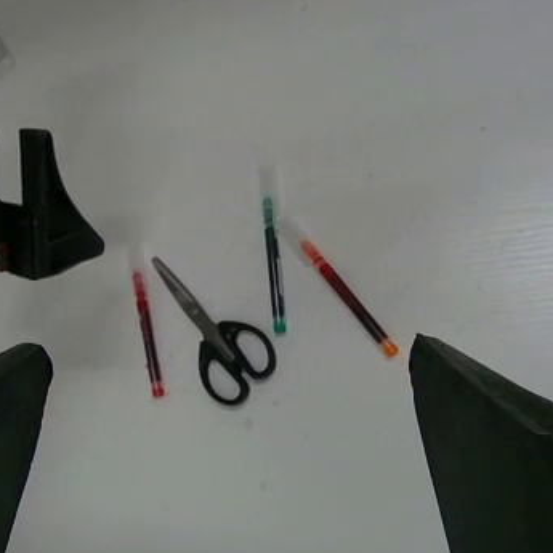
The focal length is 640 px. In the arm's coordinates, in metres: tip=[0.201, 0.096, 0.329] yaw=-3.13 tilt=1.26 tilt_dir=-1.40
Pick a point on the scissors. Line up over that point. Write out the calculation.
Scissors: at (220, 347)
Spot straight below the gripper: (457, 448)
Offset right in the picture: about -0.170 m
Offset up in the picture: about 0.085 m
Picture right, in the arm's axes = (cos(yaw), sin(yaw)) = (cos(-3.13), sin(-3.13)) = (-1.000, -0.012)
Picture up, in the arm's axes = (-sin(yaw), cos(yaw)) = (0.012, -1.000)
Move = offset right * picture right + offset up * picture up = -0.170 * (-1.000, -0.012) + 0.085 * (0.012, -1.000) = (0.171, -0.083) m
New position = tip + move = (0.201, 0.096) + (0.171, -0.083) = (0.372, 0.013) m
Distance to move = sqrt(0.171^2 + (-0.083)^2) = 0.190 m
Lined up to begin with (within 0.02 m)? 0.190 >= 0.02, so no
